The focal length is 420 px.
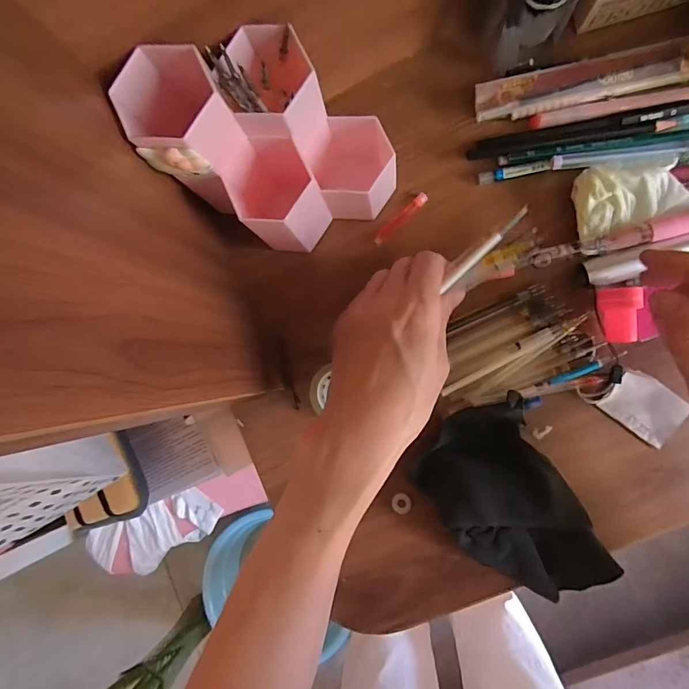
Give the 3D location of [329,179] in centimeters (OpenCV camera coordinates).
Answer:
(-1.2, -13.2, 33.5)

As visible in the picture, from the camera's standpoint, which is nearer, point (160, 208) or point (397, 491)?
point (160, 208)

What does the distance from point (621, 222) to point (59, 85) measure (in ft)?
1.099

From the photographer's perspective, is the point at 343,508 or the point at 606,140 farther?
the point at 606,140

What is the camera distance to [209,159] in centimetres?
25.4

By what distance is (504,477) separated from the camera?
0.283m

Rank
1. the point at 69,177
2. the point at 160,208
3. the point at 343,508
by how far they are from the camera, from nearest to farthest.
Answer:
the point at 69,177
the point at 343,508
the point at 160,208

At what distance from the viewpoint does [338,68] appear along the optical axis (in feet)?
1.044

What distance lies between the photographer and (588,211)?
29.0cm

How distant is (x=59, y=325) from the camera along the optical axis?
0.125 metres

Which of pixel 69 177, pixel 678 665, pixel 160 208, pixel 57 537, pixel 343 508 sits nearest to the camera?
pixel 69 177

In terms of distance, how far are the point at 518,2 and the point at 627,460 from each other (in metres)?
0.325

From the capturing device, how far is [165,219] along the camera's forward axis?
0.817 ft

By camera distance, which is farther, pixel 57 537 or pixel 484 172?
pixel 57 537

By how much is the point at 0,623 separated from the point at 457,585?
1850 mm

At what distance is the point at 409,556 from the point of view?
0.310m

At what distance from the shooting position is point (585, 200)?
0.953ft

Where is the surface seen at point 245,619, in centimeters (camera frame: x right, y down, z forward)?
(-5.5, 15.3, 23.3)

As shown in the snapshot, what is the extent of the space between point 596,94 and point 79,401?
0.373 meters

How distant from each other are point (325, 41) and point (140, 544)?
105.0cm

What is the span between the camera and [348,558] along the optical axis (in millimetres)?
316

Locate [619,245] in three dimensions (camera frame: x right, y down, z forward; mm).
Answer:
(187, -68, 286)

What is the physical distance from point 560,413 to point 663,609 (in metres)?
1.085
